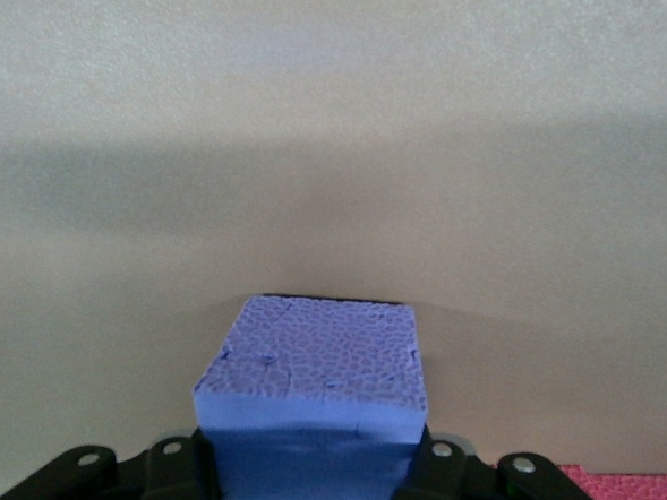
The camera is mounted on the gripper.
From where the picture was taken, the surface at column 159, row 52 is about 14 cm away.
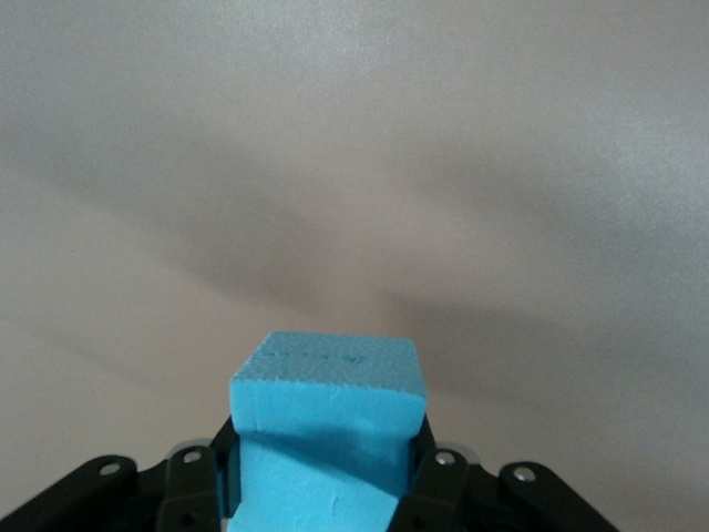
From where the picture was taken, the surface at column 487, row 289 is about 27 cm away.
